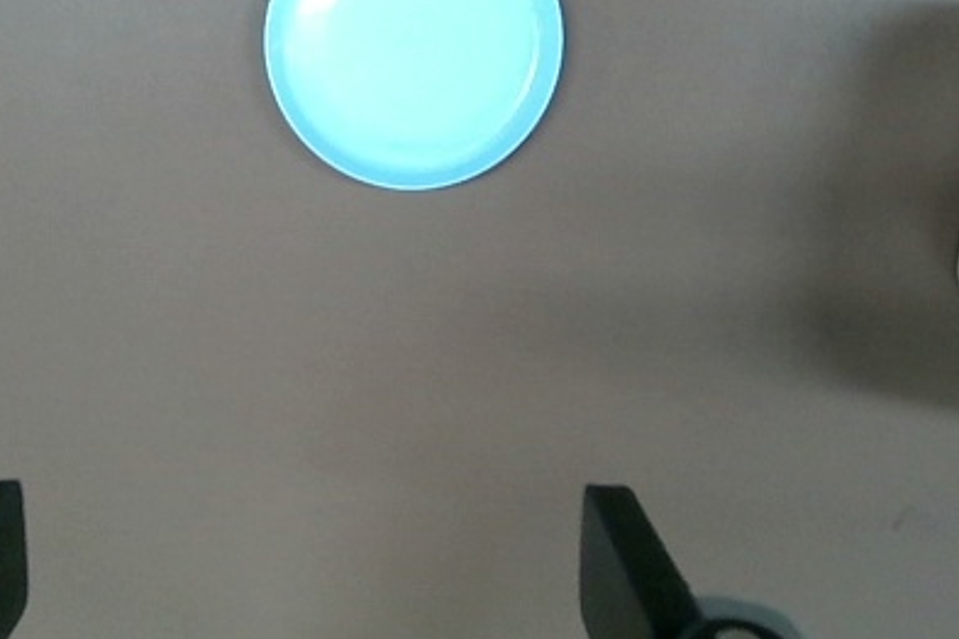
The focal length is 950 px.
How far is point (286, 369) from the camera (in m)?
0.64
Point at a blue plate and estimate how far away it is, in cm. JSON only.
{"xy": [416, 37], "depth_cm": 60.1}
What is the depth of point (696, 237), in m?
0.61
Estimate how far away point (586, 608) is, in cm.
14.9
